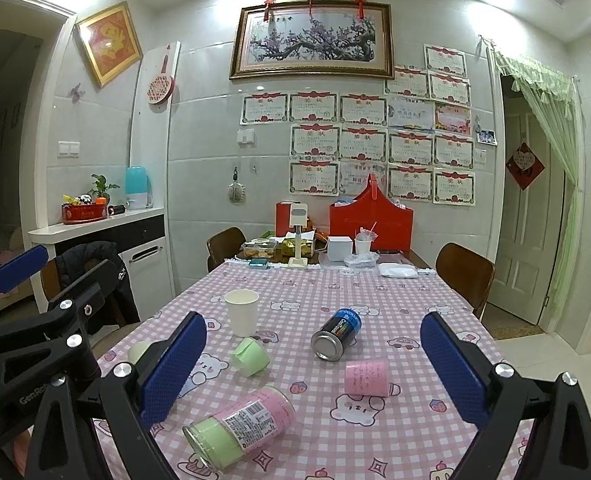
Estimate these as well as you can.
1. Depth estimate for the spot at 391,304, please. Answer in centimeters. A rough figure will do. Just the number.
70
2. Could you estimate how far the spot at 147,332 is from the camera in centimeters? A rough figure will do. Just the number.
51
3. Need depth of the spot at 498,252 from the camera. Answer in centimeters. A rough figure will do. Just the number.
203
4. Estimate the camera's range to the spot at 454,345. Answer in centimeters. A rough figure will do. Just the number.
8
5. how far away is the spot at 385,46 from the spot at 147,332
Answer in centimeters. A rough figure will do. Just the number.
173
6. Report the depth value at the spot at 224,219. Answer in centimeters. A rough figure will do. Just the number.
160
